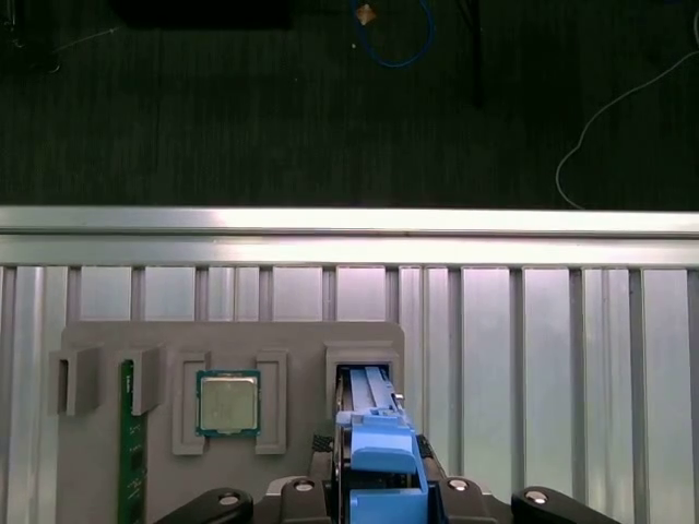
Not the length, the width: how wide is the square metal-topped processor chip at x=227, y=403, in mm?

Roughly 35 millimeters.

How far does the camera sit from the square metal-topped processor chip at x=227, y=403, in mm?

I'd say 244 millimeters.

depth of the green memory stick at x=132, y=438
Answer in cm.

The green memory stick at x=132, y=438 sits about 24.0 centimeters away.

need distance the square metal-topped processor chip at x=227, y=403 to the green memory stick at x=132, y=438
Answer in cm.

Close to 5.6 centimeters.

